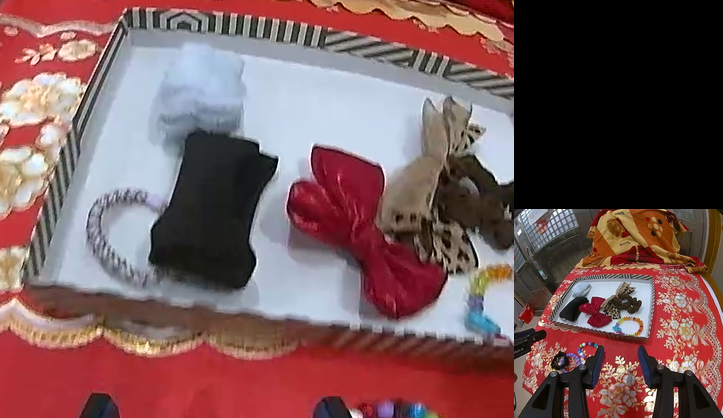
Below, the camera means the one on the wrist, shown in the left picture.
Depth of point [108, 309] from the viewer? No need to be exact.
about 22 centimetres
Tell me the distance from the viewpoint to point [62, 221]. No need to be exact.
about 25 centimetres
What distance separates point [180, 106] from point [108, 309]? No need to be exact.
about 12 centimetres
